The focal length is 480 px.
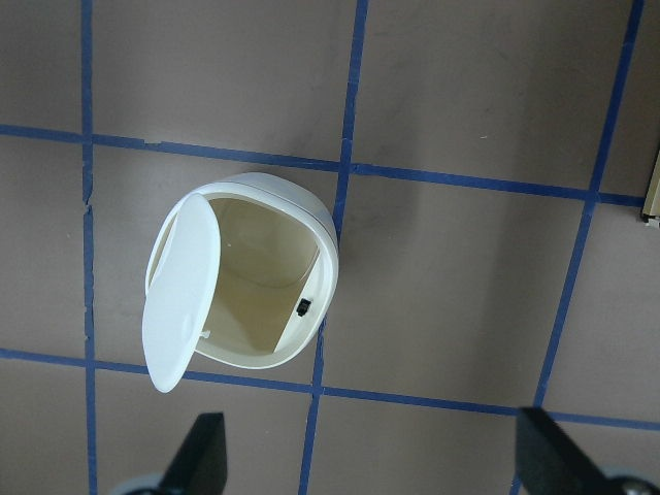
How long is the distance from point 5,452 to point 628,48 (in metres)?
0.77

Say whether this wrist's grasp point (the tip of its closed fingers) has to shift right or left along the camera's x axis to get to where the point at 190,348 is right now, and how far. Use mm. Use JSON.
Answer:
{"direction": "left", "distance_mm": 88}

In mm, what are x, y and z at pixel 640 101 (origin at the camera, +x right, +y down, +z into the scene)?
(274, -129, 427)

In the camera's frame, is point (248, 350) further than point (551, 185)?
No

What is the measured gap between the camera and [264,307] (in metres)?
0.45

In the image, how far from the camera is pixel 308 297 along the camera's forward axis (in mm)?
345

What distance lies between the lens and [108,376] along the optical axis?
20.35 inches

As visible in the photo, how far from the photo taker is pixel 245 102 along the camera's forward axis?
43.6 centimetres

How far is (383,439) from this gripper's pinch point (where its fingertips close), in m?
0.40

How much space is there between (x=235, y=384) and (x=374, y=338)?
159 mm

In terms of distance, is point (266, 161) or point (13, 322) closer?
point (266, 161)

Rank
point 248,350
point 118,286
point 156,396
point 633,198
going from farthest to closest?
point 156,396
point 118,286
point 633,198
point 248,350

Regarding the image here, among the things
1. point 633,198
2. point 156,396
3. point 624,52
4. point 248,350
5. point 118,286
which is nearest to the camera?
point 248,350

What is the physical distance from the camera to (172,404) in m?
0.52

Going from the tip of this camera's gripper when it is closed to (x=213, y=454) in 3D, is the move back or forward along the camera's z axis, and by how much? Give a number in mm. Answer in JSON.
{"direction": "back", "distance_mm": 29}

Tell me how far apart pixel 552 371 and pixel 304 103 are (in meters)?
0.37

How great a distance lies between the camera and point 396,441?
1.734 feet

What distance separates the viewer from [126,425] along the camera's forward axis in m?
0.53

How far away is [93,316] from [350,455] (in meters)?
0.32

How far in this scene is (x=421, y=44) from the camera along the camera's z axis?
419 mm

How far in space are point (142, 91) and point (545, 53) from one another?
362 millimetres

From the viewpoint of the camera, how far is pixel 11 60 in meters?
0.43

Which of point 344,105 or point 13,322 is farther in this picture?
point 13,322

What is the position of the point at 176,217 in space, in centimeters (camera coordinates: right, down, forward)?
(-11.1, -1.9, 33.1)

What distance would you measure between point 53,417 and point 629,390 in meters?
0.63

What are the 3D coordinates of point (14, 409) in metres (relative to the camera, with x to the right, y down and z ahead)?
(-0.361, 0.186, 0.532)

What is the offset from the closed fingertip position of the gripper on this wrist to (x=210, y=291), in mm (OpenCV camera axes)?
(-77, -35, 91)
